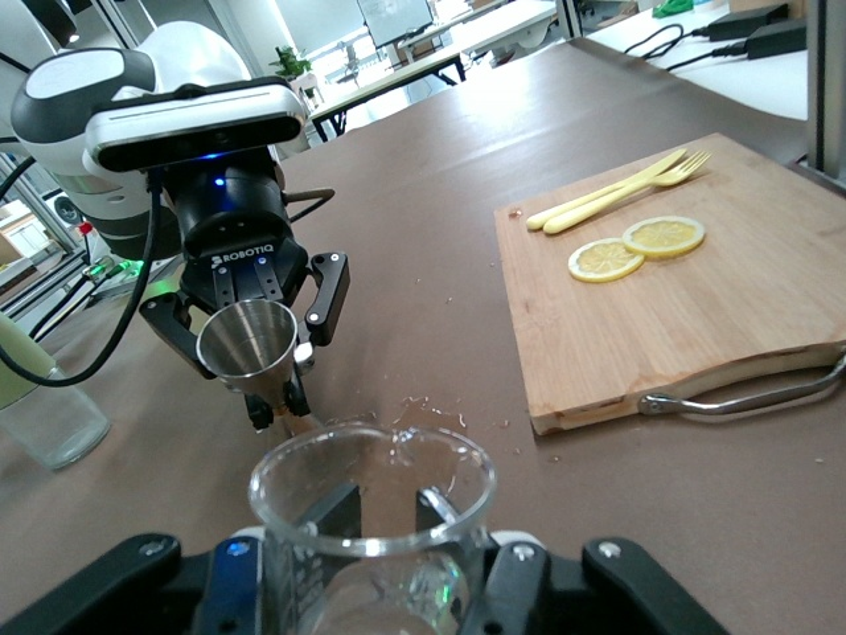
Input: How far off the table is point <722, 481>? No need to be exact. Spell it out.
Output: zero centimetres
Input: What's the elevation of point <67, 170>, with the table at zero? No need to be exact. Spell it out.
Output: twenty-three centimetres
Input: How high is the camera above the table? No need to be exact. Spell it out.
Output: twenty-three centimetres
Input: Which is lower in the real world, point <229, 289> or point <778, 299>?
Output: point <778, 299>
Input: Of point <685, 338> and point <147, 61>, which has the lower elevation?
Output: point <685, 338>
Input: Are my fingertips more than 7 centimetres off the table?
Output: yes
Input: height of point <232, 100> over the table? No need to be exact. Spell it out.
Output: twenty-three centimetres
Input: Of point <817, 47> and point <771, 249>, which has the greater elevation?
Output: point <817, 47>
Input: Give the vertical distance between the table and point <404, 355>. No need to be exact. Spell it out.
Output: zero centimetres
